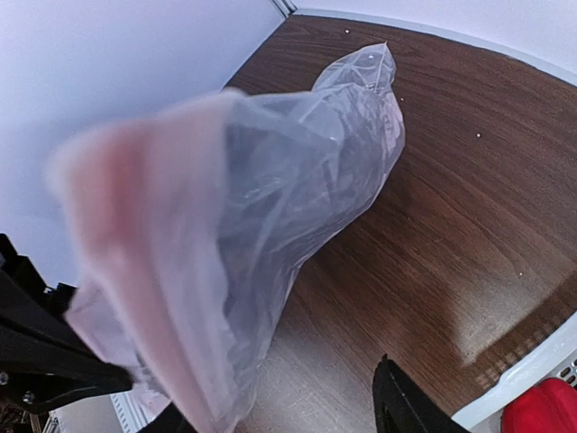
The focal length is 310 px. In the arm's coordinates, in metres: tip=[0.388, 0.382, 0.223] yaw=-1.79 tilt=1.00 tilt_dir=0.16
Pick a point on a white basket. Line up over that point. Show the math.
White basket: pixel (526, 376)
Spot straight below the gripper: (409, 361)
Gap right in the picture ≈ 0.089 m
Gap up in the picture ≈ -0.020 m
Picture right, in the arm's axes = (cos(yaw), sin(yaw)) = (cos(-1.79), sin(-1.79)) = (-0.217, -0.976)
Picture up, in the arm's axes = (-sin(yaw), cos(yaw)) = (0.976, -0.217)
Move = gap right × picture right + gap up × picture up = 0.089 × (-0.217, -0.976) + (-0.020) × (0.976, -0.217) = (-0.039, -0.083) m
New position = tip + move = (0.388, 0.382) + (-0.039, -0.083) = (0.349, 0.299) m
Distance to move = √((-0.039)² + (-0.083)²) = 0.092 m
Lined up before the move (within 0.02 m)? 0.092 ≥ 0.02, so no
